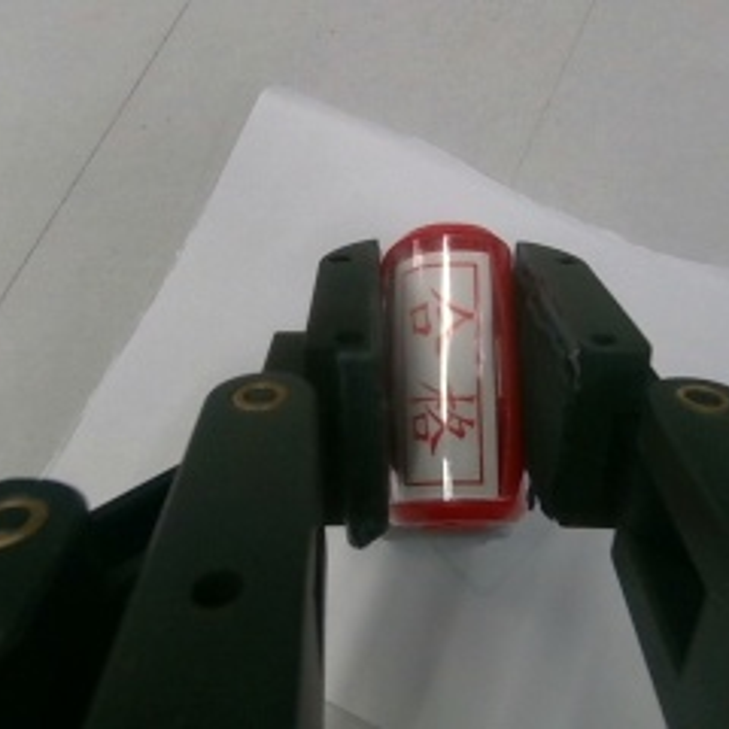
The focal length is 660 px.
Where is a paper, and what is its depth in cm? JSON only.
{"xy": [727, 366], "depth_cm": 13.4}
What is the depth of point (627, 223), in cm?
14.4
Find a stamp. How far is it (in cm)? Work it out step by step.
Location: (451, 378)
Endpoints: (448, 223), (457, 526)
Apparent size = sqrt((457 - 448)**2 + (526 - 223)**2) = 303 px
Physical size ~ 4.8 cm
Distance from the camera = focal length * physical size / apparent size = 660 * 4.8 / 303 = 10.5 cm
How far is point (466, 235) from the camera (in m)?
0.108
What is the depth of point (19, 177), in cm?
15.0
